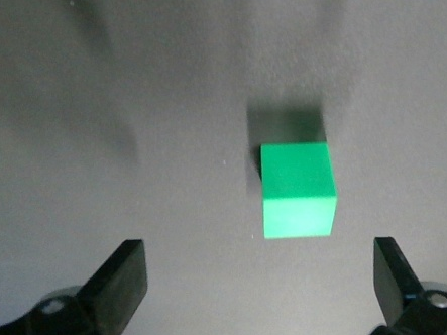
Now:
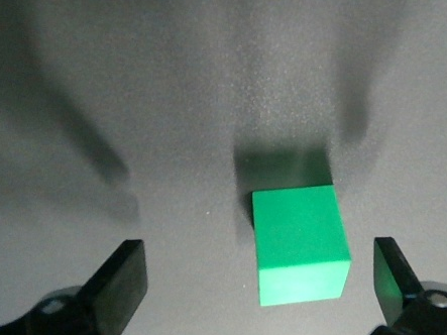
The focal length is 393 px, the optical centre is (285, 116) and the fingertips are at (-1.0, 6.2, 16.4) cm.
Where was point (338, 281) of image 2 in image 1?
[328, 217]
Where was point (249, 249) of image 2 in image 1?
[257, 199]
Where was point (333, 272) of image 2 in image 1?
[323, 208]
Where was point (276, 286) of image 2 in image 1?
[277, 218]
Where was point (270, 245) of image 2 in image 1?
[274, 185]
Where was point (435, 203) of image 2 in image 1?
[414, 161]
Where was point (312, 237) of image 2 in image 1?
[307, 179]
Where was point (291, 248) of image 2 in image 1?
[290, 185]
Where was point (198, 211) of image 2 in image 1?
[216, 160]
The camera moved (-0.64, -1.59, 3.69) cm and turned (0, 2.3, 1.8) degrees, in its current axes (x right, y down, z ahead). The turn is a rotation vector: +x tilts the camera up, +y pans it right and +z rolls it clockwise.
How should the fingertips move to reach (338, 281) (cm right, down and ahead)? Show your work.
Match in image 1: (328, 217)
Lens distortion: small
Without the rotation = (328, 217) rotated by (0, -2.3, -1.8) degrees = (315, 215)
Shift in y = 215 - 281 = -66 px
Pixels from centre = 215 - 116 = 99 px
Depth = (focal length * move down - pixels from centre * move ahead) / shift = (393 * (-1.59) - 99 * 3.69) / (-66) = (-624.87 - 365.31) / (-66) = -990.18 / (-66) = 15.0 cm
Right of the camera = (x - centre x) * depth / focal length = (338 - 285) * 15.0 / 393 = 2.0 cm
Down from the camera = (y - centre y) * depth / focal length = (281 - 116) * 15.0 / 393 = 6.3 cm
Offset = (right, down, depth) - fingertips = (2.0, 6.3, 15.0) - (-1.0, 6.2, 16.4) = (3.0, 0.1, -1.4) cm
Between the fingers? maybe
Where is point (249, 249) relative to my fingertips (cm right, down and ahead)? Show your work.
Match in image 1: (257, 199)
Lens distortion: small
Without the rotation = (257, 199) rotated by (0, -2.3, -1.8) degrees = (244, 200)
Shift in y = 200 - 249 = -49 px
Pixels from centre = 200 - 116 = 84 px
Depth = (focal length * move down - pixels from centre * move ahead) / shift = (393 * (-1.59) - 84 * 3.69) / (-49) = (-624.87 - 309.96) / (-49) = -934.83 / (-49) = 19.1 cm
Right of the camera = (x - centre x) * depth / focal length = (249 - 285) * 19.1 / 393 = -1.7 cm
Down from the camera = (y - centre y) * depth / focal length = (249 - 116) * 19.1 / 393 = 6.5 cm
Offset = (right, down, depth) - fingertips = (-1.7, 6.5, 19.1) - (-1.0, 6.2, 16.4) = (-0.7, 0.3, 2.7) cm
Between the fingers? no
